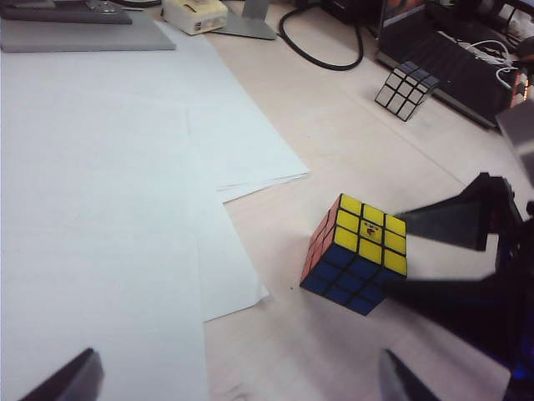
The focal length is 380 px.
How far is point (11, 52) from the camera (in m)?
0.36
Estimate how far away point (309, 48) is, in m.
0.62
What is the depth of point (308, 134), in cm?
44.5
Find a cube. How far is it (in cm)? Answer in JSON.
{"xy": [356, 251], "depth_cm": 25.1}
